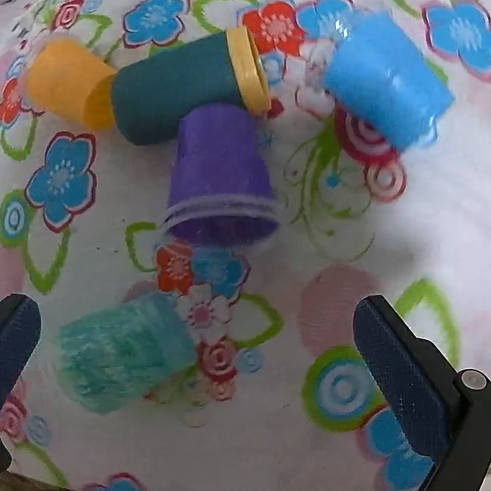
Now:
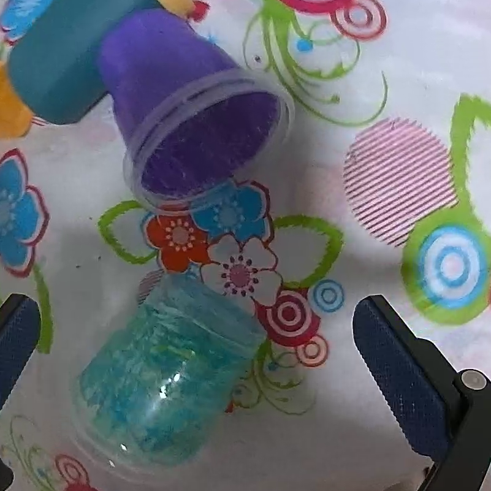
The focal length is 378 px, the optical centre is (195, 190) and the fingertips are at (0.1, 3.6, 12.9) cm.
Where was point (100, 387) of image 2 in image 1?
[74, 340]
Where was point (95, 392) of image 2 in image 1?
[69, 342]
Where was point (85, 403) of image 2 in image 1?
[59, 345]
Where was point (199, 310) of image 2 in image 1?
[159, 326]
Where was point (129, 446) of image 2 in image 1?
[70, 385]
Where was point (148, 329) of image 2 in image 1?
[122, 321]
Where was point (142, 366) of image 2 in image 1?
[107, 342]
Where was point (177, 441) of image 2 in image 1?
[102, 397]
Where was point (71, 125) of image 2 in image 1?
[140, 147]
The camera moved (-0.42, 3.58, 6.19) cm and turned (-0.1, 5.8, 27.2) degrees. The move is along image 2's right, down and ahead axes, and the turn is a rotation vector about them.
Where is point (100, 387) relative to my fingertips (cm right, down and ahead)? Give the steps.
Match in image 1: (74, 340)
Lens distortion: too large to triangulate
Depth ≈ 13.6 cm
Right of the camera ≈ -3.9 cm
Down from the camera ≈ 8.1 cm
From the fingertips = (right, down, depth) - fingertips = (-3.9, 8.1, 13.6) - (0.1, 3.6, 12.9) = (-4.0, 4.5, 0.7) cm
If I closed now, would that point be between the fingertips? no
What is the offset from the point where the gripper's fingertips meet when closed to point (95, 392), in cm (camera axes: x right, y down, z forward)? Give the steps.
Match in image 1: (69, 342)
Lens distortion: too large to triangulate
Depth ≈ 13.6 cm
Right of the camera ≈ -4.1 cm
Down from the camera ≈ 8.3 cm
From the fingertips = (right, down, depth) - fingertips = (-4.1, 8.3, 13.6) - (0.1, 3.6, 12.9) = (-4.2, 4.7, 0.7) cm
If I closed now, would that point be between the fingertips? no
